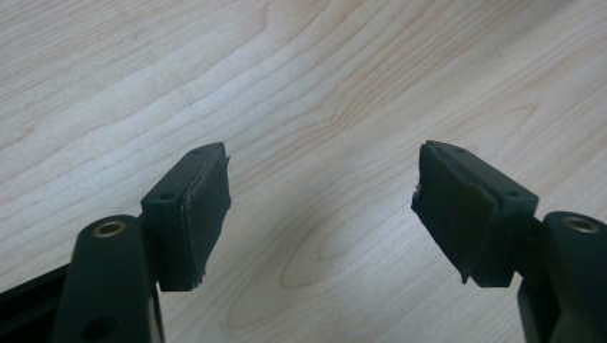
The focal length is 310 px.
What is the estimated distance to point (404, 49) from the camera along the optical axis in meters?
0.178

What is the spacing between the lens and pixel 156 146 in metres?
0.154

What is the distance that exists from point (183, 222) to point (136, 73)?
4.81 inches

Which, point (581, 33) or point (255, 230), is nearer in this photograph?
point (255, 230)

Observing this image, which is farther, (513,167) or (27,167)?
(513,167)

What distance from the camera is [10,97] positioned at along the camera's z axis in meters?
0.151

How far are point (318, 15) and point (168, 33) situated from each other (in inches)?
3.28

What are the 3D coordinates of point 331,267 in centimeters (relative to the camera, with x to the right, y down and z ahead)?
(1.3, 4.7, 15.0)

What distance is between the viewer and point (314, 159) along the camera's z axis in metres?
0.160

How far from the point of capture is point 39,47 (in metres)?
0.157

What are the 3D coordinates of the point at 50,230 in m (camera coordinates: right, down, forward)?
(-0.116, 0.027, 0.141)

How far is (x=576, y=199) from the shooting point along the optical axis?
0.170 metres

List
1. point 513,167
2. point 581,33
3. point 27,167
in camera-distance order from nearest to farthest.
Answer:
point 27,167
point 513,167
point 581,33

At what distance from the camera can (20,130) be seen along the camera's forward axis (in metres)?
0.149

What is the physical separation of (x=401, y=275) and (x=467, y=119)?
94 millimetres

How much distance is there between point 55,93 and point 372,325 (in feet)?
0.633

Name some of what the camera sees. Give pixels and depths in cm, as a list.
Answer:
- wooden tabletop (308, 86): 16.8 cm

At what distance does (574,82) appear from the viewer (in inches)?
7.29
